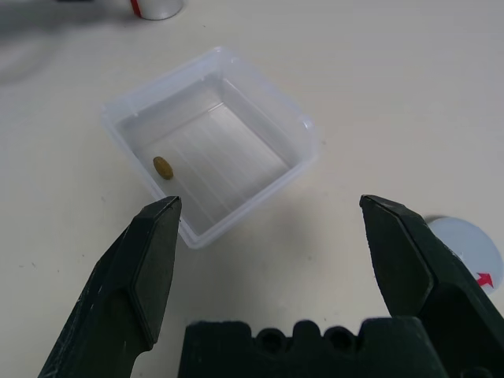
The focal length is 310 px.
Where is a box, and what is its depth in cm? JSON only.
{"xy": [225, 157], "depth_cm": 24.3}
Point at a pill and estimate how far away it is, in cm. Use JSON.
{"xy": [164, 167], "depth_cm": 22.7}
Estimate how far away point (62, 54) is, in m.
0.312
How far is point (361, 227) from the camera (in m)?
0.210
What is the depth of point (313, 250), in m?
0.202
